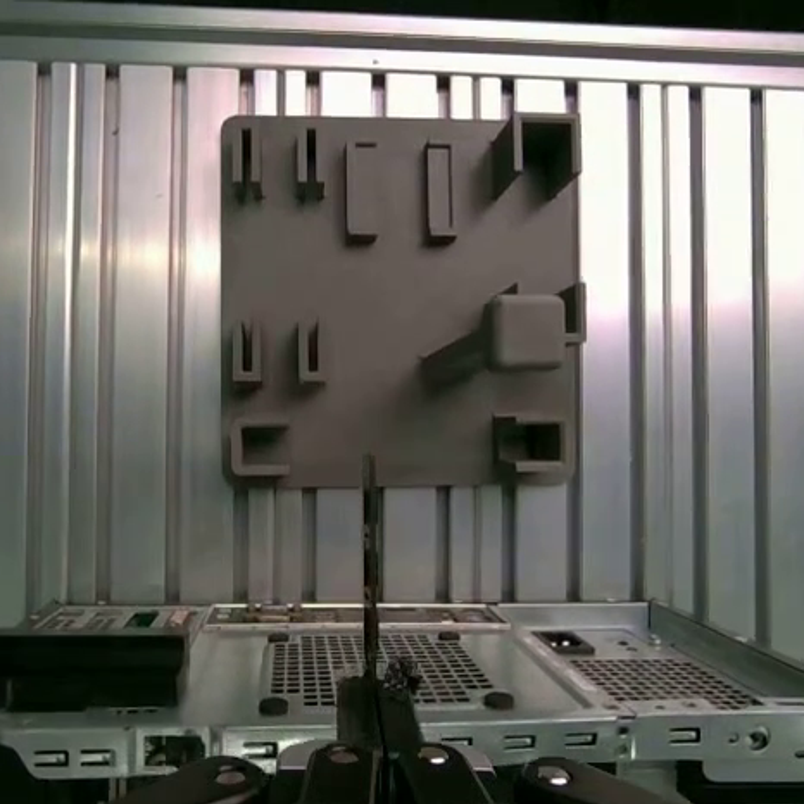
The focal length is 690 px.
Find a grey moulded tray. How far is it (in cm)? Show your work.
Pixel: (402, 294)
Endpoints: (401, 120), (403, 486)
Size in pixels = sqrt((403 - 401)**2 + (486 - 120)**2) = 366 px
True size ~ 21.5 cm
Depth = focal length * true size / size in pixels = 690 * 21.5 / 366 = 40.5 cm
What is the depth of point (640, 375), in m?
0.41
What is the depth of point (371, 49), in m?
0.42
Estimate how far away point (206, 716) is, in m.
0.23
